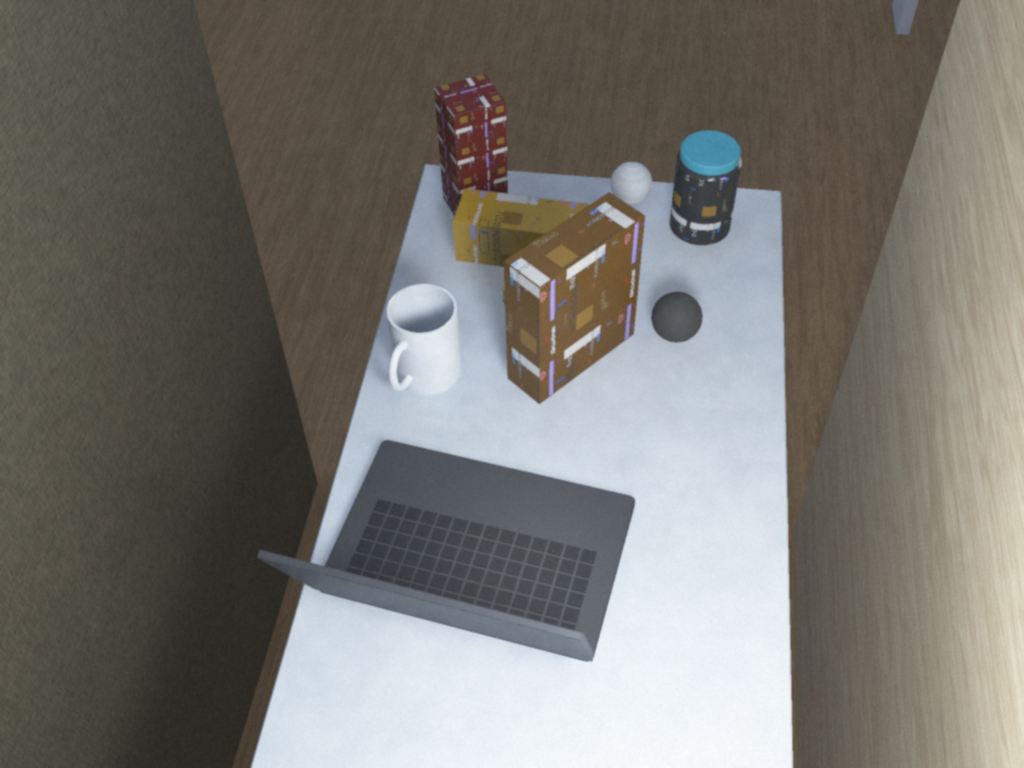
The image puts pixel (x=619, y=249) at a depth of one hundred thirty-five centimetres.
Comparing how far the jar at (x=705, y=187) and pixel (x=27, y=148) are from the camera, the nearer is pixel (x=27, y=148).
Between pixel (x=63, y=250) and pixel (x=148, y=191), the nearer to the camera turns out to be pixel (x=63, y=250).
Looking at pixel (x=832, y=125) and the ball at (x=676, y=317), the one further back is pixel (x=832, y=125).
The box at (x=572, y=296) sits one hundred thirty-four centimetres from the camera.
